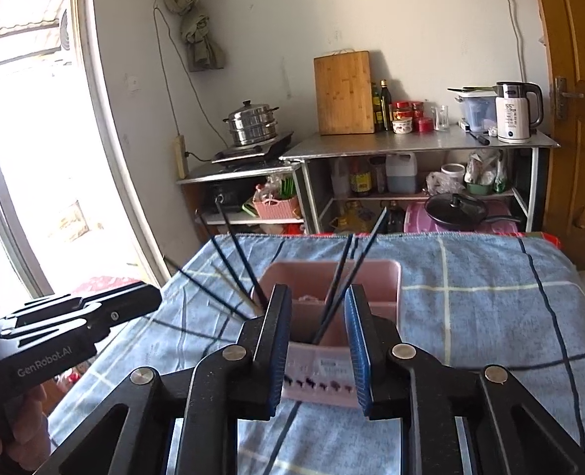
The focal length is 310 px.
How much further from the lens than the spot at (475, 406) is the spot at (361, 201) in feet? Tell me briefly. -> Estimated 5.3 ft.
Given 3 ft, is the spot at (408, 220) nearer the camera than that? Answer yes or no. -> No
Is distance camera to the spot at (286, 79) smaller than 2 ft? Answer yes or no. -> No
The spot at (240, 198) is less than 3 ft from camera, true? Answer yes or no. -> No
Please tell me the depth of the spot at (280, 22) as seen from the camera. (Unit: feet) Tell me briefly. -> Around 4.6 ft.
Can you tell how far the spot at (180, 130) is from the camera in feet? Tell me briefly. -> About 5.1 ft.
